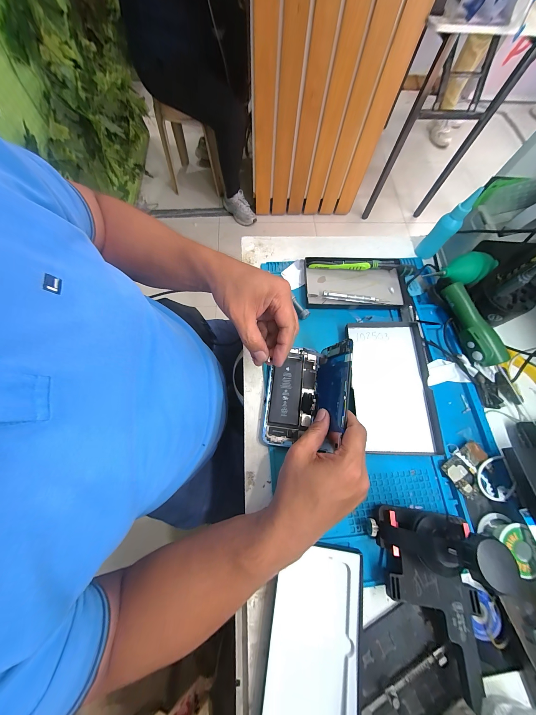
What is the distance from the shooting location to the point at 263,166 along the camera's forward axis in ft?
4.217

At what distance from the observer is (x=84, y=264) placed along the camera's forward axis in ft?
0.664

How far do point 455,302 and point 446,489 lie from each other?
27.6 centimetres

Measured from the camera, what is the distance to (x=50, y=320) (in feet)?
0.545

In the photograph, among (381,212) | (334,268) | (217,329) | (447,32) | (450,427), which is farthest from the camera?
(381,212)

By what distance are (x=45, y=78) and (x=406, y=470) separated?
5.545 feet

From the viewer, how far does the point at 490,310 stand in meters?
0.371

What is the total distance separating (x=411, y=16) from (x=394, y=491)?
4.566 feet

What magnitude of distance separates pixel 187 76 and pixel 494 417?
1670 mm

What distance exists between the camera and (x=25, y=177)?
18.3 cm

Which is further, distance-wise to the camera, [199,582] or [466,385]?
[466,385]

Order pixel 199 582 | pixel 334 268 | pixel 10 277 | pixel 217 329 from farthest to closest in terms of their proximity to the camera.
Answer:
pixel 217 329
pixel 334 268
pixel 199 582
pixel 10 277

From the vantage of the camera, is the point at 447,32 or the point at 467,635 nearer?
the point at 467,635

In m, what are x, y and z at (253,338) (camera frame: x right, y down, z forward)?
(-0.017, -0.023, 0.266)

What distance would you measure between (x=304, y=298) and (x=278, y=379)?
0.515 feet

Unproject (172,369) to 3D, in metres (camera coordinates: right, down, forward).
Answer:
(-0.116, 0.015, 0.278)

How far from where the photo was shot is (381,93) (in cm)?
99.0

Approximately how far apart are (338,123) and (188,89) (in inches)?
28.39

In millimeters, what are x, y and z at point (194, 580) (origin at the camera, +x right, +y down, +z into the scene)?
(-75, 228, 234)

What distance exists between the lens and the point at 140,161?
55.09 inches

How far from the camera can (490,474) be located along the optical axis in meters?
0.312

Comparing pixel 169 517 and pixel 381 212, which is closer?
pixel 169 517

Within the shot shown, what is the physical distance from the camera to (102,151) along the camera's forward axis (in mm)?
1056
